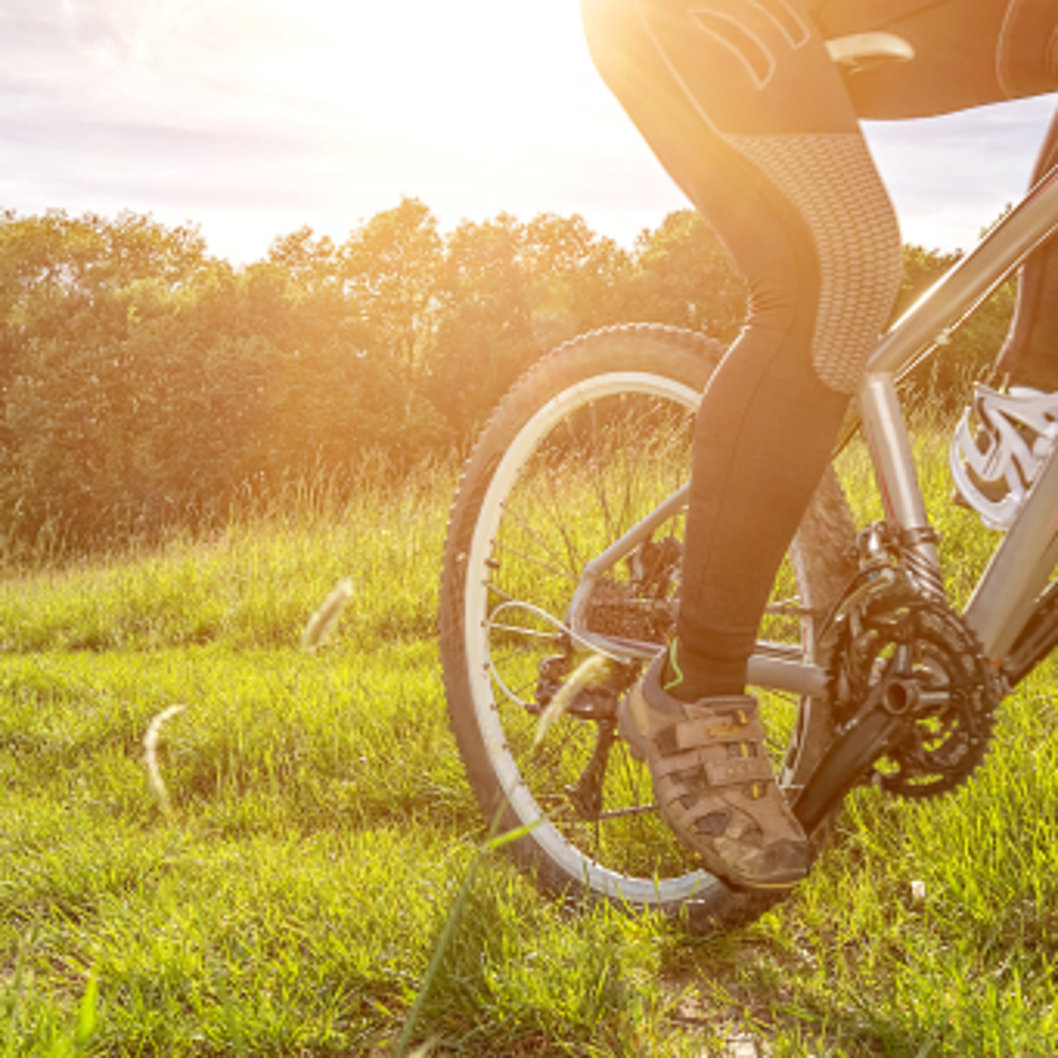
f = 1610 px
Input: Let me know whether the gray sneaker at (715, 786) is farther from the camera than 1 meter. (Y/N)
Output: Y
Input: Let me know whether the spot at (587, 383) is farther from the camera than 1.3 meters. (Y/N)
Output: Y
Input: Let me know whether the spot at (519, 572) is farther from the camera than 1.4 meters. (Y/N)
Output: Y
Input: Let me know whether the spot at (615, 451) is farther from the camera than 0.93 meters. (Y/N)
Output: Y
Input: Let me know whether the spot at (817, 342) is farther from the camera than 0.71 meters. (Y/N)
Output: Y
